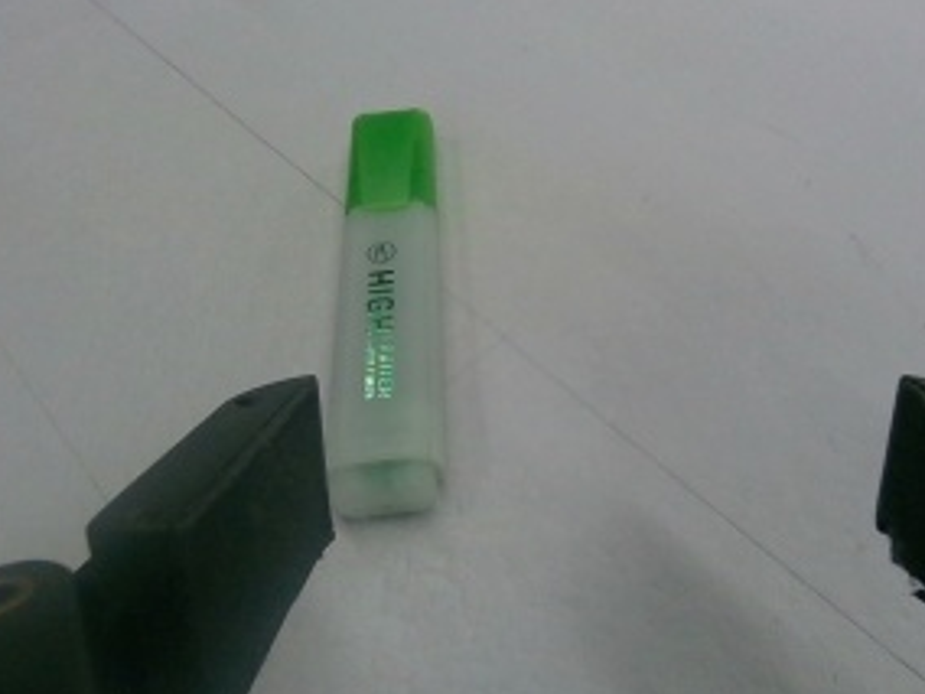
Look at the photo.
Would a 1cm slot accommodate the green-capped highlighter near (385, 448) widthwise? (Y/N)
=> N
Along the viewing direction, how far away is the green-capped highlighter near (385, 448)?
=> 14.7cm
